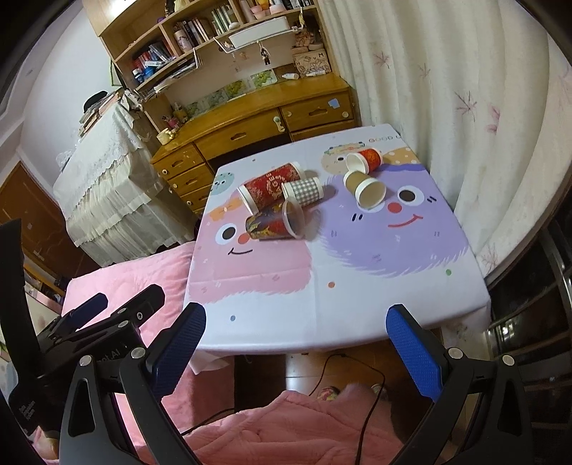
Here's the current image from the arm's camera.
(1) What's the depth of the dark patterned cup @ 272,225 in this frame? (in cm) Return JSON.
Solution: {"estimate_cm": 47.4}
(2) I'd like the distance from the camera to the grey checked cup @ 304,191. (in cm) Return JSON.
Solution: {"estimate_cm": 52.2}
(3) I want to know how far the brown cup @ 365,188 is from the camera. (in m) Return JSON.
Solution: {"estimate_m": 0.464}
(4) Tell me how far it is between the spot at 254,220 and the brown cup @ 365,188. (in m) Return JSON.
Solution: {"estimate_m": 0.265}
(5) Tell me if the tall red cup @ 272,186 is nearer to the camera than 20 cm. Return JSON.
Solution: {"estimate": false}
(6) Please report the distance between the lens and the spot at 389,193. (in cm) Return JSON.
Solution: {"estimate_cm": 50.9}
